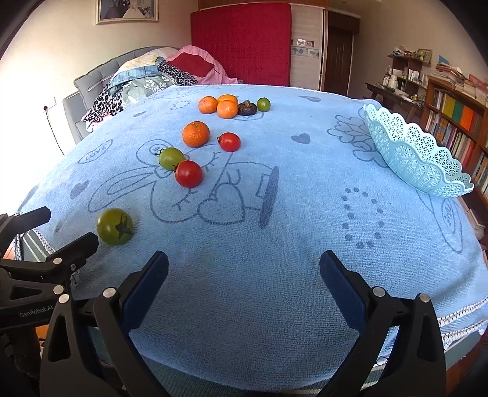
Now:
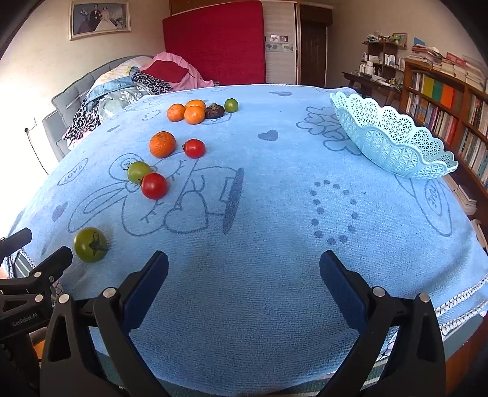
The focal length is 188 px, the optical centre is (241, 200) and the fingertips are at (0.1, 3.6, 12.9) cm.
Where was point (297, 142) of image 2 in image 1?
[328, 148]
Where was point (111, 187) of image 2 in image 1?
[138, 170]
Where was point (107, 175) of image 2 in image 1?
[134, 158]
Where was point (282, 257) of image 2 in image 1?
[316, 256]
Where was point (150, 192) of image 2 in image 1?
[185, 180]
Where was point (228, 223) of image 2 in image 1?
[265, 219]
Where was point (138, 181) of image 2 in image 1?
[172, 167]
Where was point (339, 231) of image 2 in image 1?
[367, 237]
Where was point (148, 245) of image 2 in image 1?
[180, 232]
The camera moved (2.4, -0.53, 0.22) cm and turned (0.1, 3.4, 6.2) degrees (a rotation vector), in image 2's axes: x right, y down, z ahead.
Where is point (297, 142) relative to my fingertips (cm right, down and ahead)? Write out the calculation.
Same point in image 1: (328, 148)
Lens distortion: too large to triangulate
Estimated depth ≈ 25.0 cm
Right of the camera ≈ 7.9 cm
Down from the camera ≈ -8.2 cm
Offset = (right, down, depth) - fingertips = (7.9, -8.2, 25.0) - (0.1, 3.6, 12.9) = (7.8, -11.8, 12.1) cm
If I closed now, would that point be between the fingertips? no
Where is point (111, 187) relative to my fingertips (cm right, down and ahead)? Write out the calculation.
Same point in image 1: (138, 170)
Lens distortion: too large to triangulate
Estimated depth ≈ 20.8 cm
Right of the camera ≈ -17.6 cm
Down from the camera ≈ -1.8 cm
Offset = (right, down, depth) - fingertips = (-17.6, -1.8, 20.8) - (0.1, 3.6, 12.9) = (-17.7, -5.4, 7.9) cm
If I closed now, would that point be between the fingertips? no
